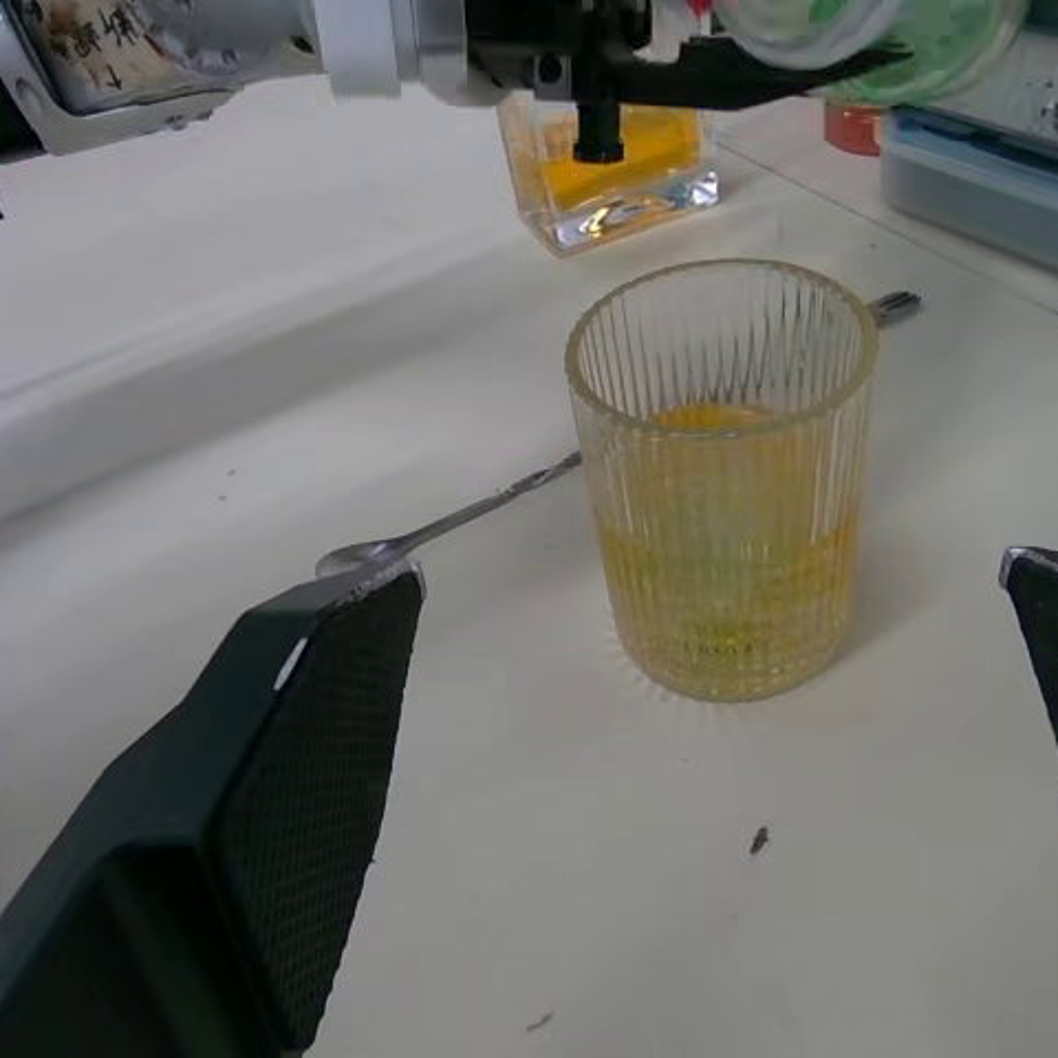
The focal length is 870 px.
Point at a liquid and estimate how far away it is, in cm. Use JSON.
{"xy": [728, 585], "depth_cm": 19.7}
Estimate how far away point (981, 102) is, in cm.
35.8
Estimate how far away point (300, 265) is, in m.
0.42
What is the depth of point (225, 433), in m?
0.33
